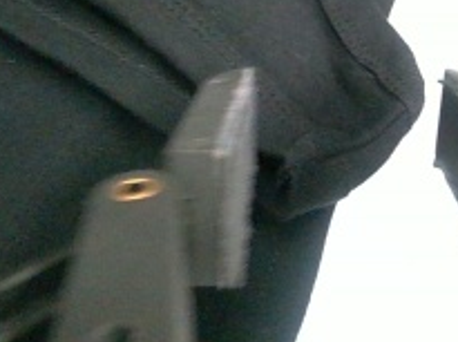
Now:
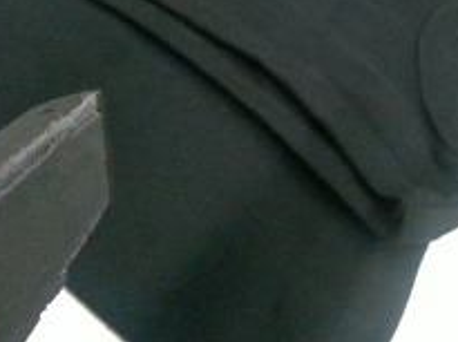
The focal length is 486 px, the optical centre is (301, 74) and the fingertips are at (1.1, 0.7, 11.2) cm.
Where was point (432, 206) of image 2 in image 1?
[332, 156]
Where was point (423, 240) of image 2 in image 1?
[328, 201]
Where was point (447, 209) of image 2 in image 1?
[355, 153]
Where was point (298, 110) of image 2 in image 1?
[129, 42]
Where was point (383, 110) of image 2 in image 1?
[259, 20]
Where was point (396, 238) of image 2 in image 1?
[288, 208]
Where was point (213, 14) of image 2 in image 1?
out of view
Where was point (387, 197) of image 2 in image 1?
[269, 155]
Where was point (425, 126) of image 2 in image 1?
[324, 33]
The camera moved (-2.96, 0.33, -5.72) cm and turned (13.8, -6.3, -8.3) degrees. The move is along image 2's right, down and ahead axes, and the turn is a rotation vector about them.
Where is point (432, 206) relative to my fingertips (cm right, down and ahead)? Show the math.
Match in image 1: (332, 156)
Lens distortion: small
Without the rotation = (332, 156) rotated by (-13.8, 6.3, 8.3) degrees = (368, 294)
Disparity in y = 294 − 206 = 88 px
Pixels from centre = 294 − 74 = 220 px
Depth = (focal length × move down − pixels from centre × move ahead) / disparity = (486 × 0.33 − 220 × (-5.72)) / 88 = (160.38 − (-1258.4)) / 88 = 1418.78 / 88 = 16.1 cm
Right of the camera = (x − centre x) × depth / focal length = (432 − 301) × 16.1 / 486 = 4.3 cm
Down from the camera = (y − centre y) × depth / focal length = (206 − 74) × 16.1 / 486 = 4.4 cm
From the fingertips = (right, down, depth) − fingertips = (4.3, 4.4, 16.1) − (1.1, 0.7, 11.2) = (3.2, 3.7, 4.9) cm
Between the fingers? no
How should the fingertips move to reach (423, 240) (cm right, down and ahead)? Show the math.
Match in image 1: (328, 201)
Lens distortion: small
Without the rotation = (328, 201) rotated by (-13.8, 6.3, 8.3) degrees = (358, 346)
Disparity in y = 346 − 240 = 106 px
Pixels from centre = 346 − 74 = 272 px
Depth = (focal length × move down − pixels from centre × move ahead) / disparity = (486 × 0.33 − 272 × (-5.72)) / 106 = (160.38 − (-1555.84)) / 106 = 1716.22 / 106 = 16.2 cm
Right of the camera = (x − centre x) × depth / focal length = (423 − 301) × 16.2 / 486 = 4.1 cm
Down from the camera = (y − centre y) × depth / focal length = (240 − 74) × 16.2 / 486 = 5.5 cm
From the fingertips = (right, down, depth) − fingertips = (4.1, 5.5, 16.2) − (1.1, 0.7, 11.2) = (3.0, 4.8, 5.0) cm
Between the fingers? no
